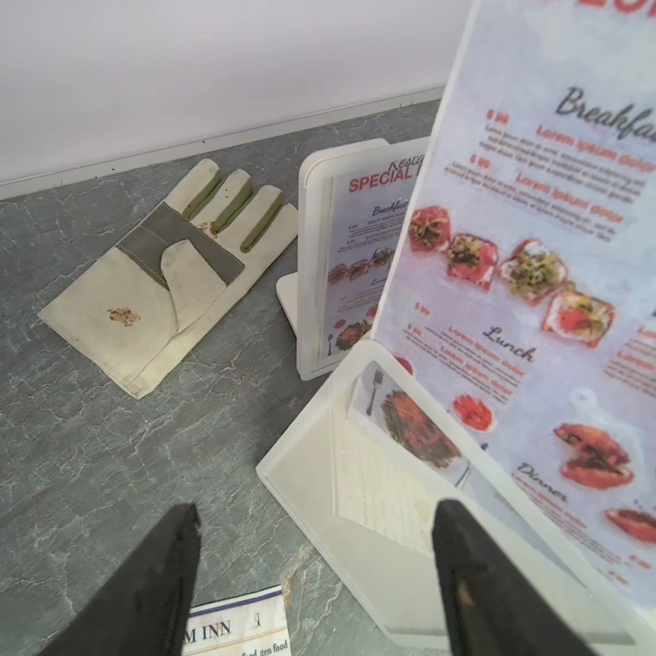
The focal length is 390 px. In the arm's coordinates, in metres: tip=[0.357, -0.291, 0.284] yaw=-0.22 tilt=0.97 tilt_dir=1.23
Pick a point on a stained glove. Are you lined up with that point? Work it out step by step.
Stained glove: at (162, 289)
Spot straight below the gripper: (257, 525)
Offset right in the image ≈ -0.108 m
Offset up in the image ≈ 0.200 m
Image right, in the arm's axes = (cos(yaw), sin(yaw)) = (cos(-0.22), sin(-0.22)) = (0.976, -0.218)
Image up, in the arm's axes = (-sin(yaw), cos(yaw)) = (0.218, 0.976)
Move = offset right · image right + offset up · image up = -0.108 · (0.976, -0.218) + 0.200 · (0.218, 0.976) = (-0.062, 0.219) m
Target = tip + move = (0.357, -0.291) + (-0.062, 0.219) = (0.295, -0.072) m
Distance to move = √((-0.062)² + 0.219²) = 0.228 m
Lined up (within 0.02 m)? 0.228 ≥ 0.02, so no
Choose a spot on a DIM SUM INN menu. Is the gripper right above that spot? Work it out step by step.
DIM SUM INN menu: at (236, 622)
Spot straight below the gripper: (257, 525)
Offset right in the image ≈ -0.013 m
Offset up in the image ≈ -0.062 m
Image right, in the arm's axes = (cos(yaw), sin(yaw)) = (cos(-0.22), sin(-0.22)) = (0.976, -0.218)
Image up, in the arm's axes = (-sin(yaw), cos(yaw)) = (0.218, 0.976)
Move = offset right · image right + offset up · image up = -0.013 · (0.976, -0.218) + (-0.062) · (0.218, 0.976) = (-0.026, -0.058) m
Target = tip + move = (0.357, -0.291) + (-0.026, -0.058) = (0.331, -0.349) m
Distance to move = √((-0.026)² + (-0.058)²) = 0.064 m
Lined up (within 0.02 m)? 0.064 ≥ 0.02, so no
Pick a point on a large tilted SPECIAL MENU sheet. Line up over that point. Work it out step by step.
Large tilted SPECIAL MENU sheet: at (617, 295)
Spot straight below the gripper: (257, 525)
Offset right in the image ≈ 0.095 m
Offset up in the image ≈ 0.059 m
Image right, in the arm's axes = (cos(yaw), sin(yaw)) = (cos(-0.22), sin(-0.22)) = (0.976, -0.218)
Image up, in the arm's axes = (-sin(yaw), cos(yaw)) = (0.218, 0.976)
Move = offset right · image right + offset up · image up = 0.095 · (0.976, -0.218) + 0.059 · (0.218, 0.976) = (0.106, 0.037) m
Target = tip + move = (0.357, -0.291) + (0.106, 0.037) = (0.463, -0.254) m
Distance to move = √(0.106² + 0.037²) = 0.112 m
Lined up before moving (within 0.02 m)? 0.112 ≥ 0.02, so no
